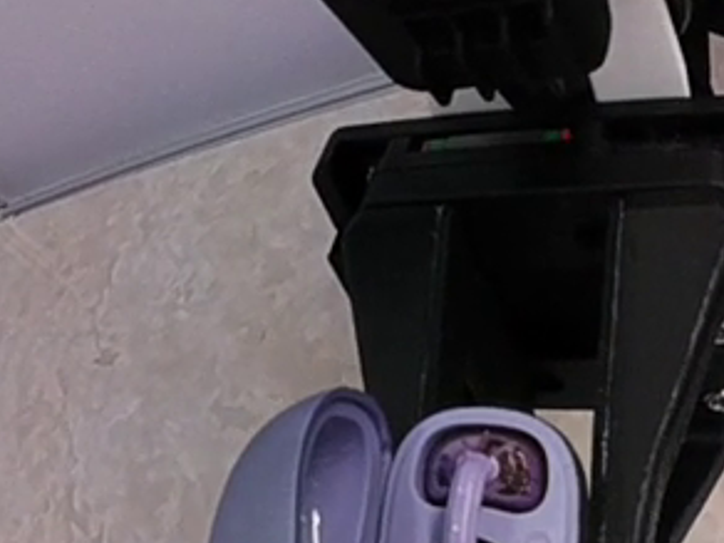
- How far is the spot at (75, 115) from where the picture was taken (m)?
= 0.760
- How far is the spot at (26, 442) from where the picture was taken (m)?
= 0.586
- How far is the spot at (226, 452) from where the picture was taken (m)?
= 0.502
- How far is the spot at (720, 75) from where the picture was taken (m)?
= 0.499
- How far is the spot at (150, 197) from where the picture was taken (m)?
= 0.677
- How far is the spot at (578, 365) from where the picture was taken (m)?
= 0.175
